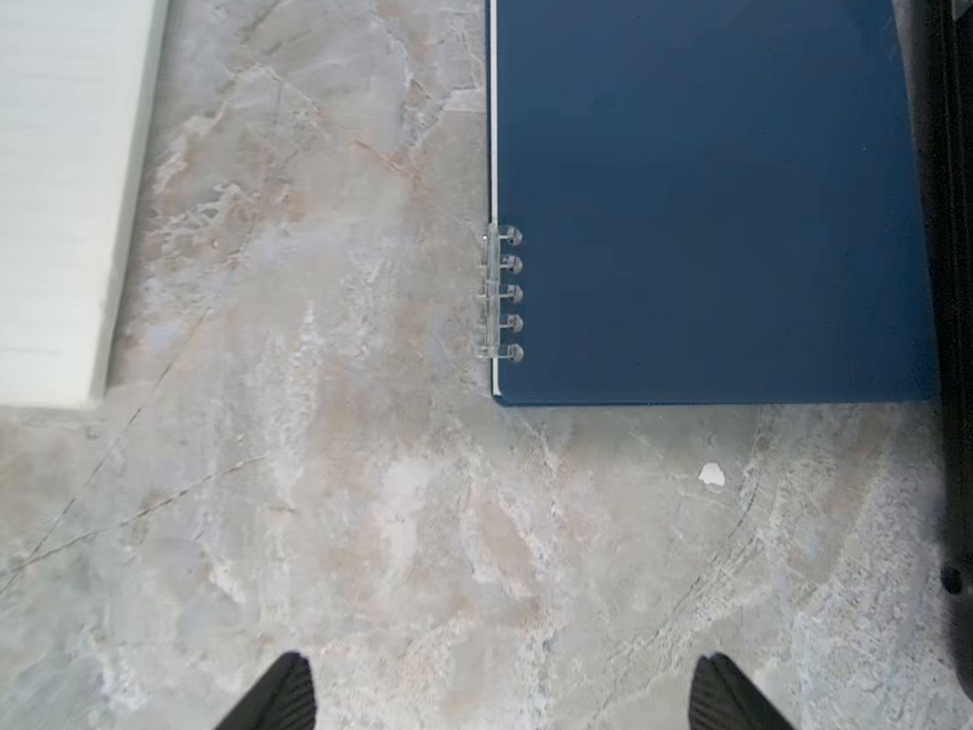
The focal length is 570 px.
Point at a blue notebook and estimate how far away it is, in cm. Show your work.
Pixel: (707, 243)
Opposite edges: (490, 138), (909, 128)
Apparent size = √((909 − 490)² + (138 − 128)²) = 419 px
Physical size ≈ 15.9 cm
Distance = focal length × physical size / apparent size = 570 × 15.9 / 419 = 21.6 cm
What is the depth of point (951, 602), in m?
0.193
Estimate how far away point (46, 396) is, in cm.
18.6
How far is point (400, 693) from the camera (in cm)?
18.2
